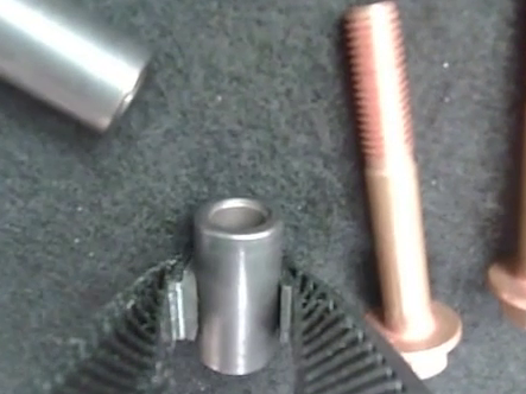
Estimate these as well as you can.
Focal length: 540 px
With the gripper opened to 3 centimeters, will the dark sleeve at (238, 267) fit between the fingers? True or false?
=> True
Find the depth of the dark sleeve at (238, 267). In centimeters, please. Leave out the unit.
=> 11.1
